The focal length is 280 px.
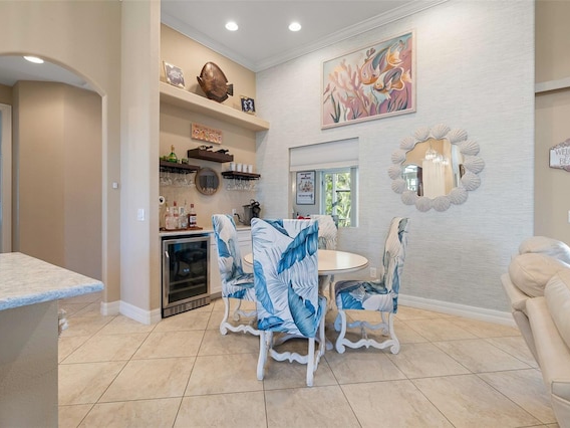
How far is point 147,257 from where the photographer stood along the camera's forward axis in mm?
2835

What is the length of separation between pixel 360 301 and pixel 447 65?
287 centimetres

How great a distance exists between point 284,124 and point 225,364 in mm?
3539

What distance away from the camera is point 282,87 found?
448 cm

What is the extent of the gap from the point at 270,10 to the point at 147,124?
6.98ft

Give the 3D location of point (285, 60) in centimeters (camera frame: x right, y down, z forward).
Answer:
(1, -246, 443)

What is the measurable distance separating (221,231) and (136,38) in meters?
2.30

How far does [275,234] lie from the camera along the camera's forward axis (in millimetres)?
1756

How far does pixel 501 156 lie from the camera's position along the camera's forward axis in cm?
283

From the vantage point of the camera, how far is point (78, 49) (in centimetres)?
276

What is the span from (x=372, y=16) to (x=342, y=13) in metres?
0.40

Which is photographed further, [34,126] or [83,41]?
[34,126]

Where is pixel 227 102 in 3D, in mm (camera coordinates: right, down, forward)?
(-910, -1748, 4348)

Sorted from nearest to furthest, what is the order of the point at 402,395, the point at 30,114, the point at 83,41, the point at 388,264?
the point at 402,395
the point at 388,264
the point at 83,41
the point at 30,114

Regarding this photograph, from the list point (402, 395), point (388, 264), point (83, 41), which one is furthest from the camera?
point (83, 41)

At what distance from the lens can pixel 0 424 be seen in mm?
893

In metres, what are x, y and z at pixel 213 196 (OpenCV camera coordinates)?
(-1.08, -0.26, 4.16)

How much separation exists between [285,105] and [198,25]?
63.1 inches

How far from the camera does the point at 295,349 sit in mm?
2343

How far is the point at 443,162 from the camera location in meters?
3.16

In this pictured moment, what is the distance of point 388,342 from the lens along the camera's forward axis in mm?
2239

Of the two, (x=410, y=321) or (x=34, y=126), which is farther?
(x=34, y=126)

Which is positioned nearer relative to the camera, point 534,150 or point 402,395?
point 402,395
